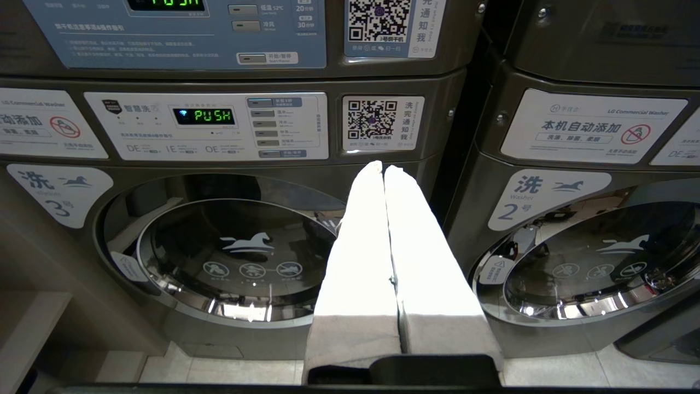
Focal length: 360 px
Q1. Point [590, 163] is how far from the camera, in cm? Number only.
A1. 51.2

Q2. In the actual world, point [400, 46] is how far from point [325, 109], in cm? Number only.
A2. 11.4

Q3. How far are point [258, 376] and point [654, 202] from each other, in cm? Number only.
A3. 110.8

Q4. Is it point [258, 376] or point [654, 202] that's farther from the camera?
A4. point [258, 376]

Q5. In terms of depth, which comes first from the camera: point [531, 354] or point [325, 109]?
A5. point [325, 109]

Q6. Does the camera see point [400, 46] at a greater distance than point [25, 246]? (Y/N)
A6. N.

